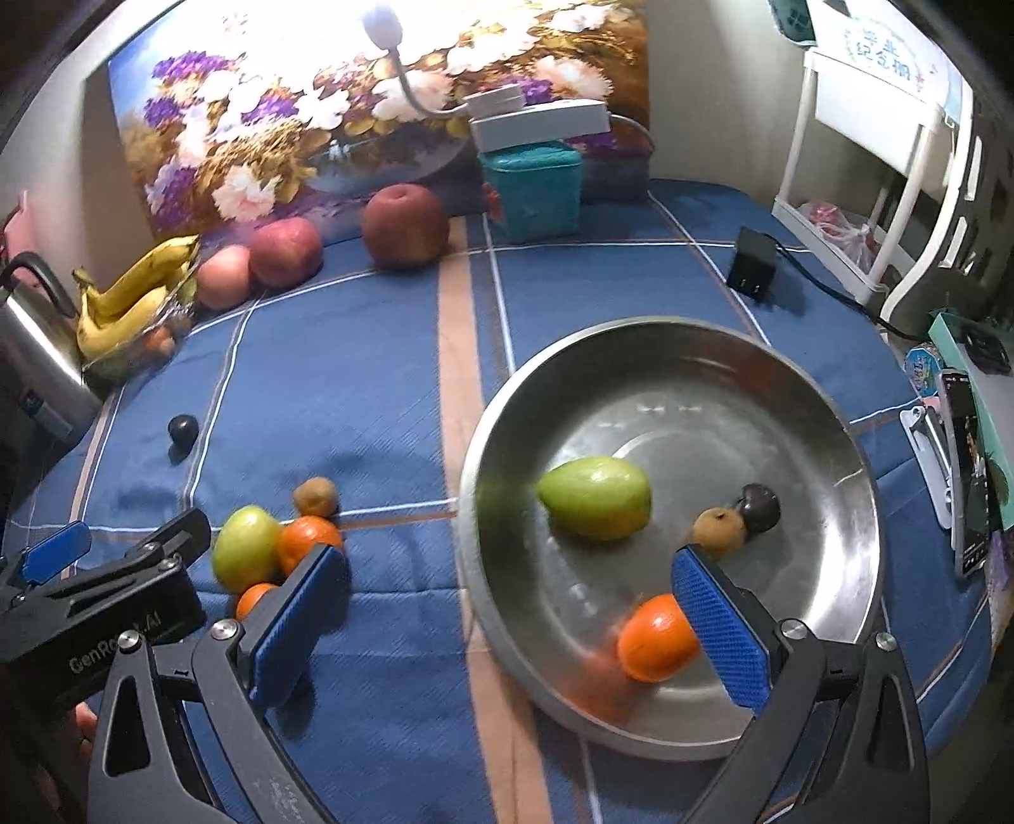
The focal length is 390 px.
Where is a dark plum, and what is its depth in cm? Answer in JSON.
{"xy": [758, 505], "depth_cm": 16.5}
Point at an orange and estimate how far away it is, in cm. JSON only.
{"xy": [656, 637], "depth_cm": 12.8}
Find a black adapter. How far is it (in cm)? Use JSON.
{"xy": [750, 263], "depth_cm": 25.0}
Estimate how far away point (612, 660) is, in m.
0.152
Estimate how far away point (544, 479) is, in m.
0.182
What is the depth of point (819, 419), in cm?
18.1
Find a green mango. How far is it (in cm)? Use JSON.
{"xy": [596, 498], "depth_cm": 16.1}
